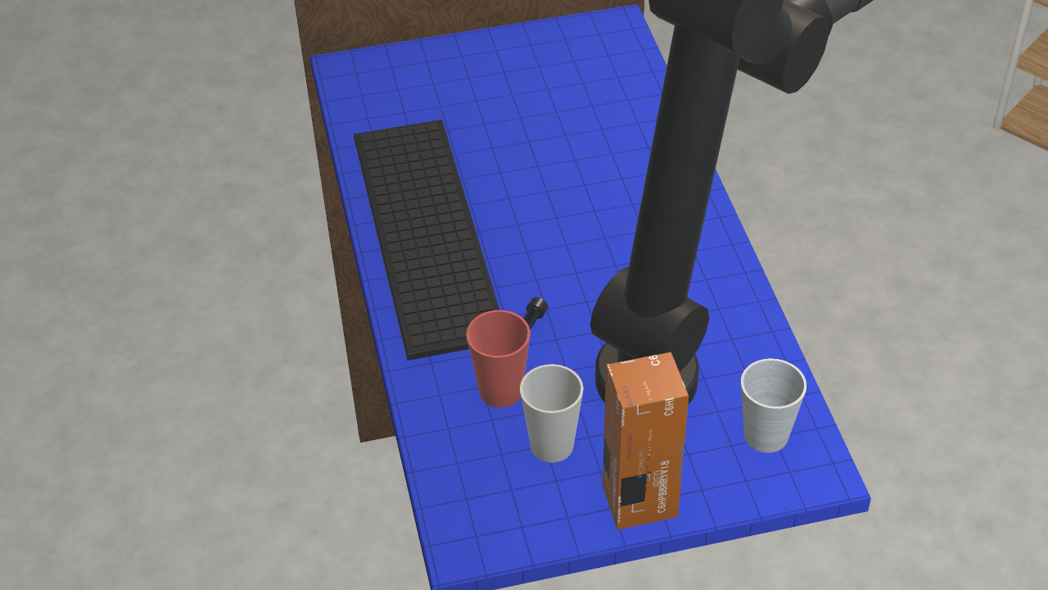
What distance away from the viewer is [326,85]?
2407 mm

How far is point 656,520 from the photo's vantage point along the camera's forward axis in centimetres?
185.2

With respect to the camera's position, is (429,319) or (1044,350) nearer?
(429,319)

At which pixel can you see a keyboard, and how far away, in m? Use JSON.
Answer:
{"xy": [425, 236], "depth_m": 2.160}

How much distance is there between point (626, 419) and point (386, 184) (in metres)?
0.673

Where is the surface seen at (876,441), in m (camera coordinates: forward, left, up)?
(3.124, -0.684, -0.284)

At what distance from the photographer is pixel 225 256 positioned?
3.504 metres

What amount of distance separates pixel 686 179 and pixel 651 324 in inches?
7.81

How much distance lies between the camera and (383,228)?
7.123 ft

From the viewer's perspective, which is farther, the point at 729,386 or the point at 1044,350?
the point at 1044,350

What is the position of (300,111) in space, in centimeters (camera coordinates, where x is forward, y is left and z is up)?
(383.2, 53.3, 43.6)

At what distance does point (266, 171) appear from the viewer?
368.9cm

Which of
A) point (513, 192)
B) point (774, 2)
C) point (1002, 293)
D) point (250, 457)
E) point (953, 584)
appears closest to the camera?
point (774, 2)

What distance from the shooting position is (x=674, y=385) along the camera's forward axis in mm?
1708

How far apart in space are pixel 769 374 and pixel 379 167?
66.4cm

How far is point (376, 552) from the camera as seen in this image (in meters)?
2.968

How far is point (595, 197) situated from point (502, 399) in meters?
0.396

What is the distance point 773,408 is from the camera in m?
1.842
